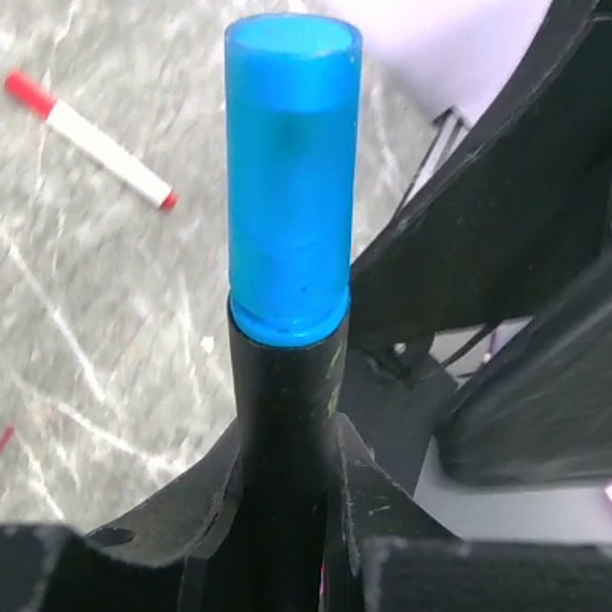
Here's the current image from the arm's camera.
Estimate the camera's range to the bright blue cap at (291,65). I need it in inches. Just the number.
2.4
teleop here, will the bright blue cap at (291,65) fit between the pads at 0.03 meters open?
yes
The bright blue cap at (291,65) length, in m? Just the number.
0.039
